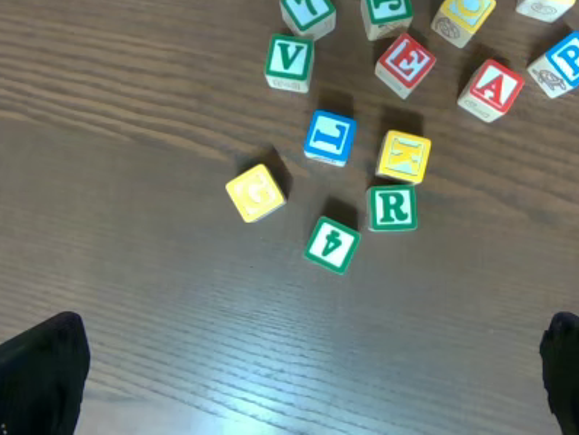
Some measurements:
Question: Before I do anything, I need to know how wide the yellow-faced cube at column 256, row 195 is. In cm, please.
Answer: That'd be about 3.0 centimeters.

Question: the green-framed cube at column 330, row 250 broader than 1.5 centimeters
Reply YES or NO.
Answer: YES

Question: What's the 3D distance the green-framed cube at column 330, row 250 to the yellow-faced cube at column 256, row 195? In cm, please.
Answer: I get 6.2 centimeters.

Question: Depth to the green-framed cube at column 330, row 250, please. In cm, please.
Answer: The green-framed cube at column 330, row 250 sits about 31.4 centimeters away.

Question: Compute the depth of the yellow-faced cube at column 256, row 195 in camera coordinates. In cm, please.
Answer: The depth is 31.9 centimeters.

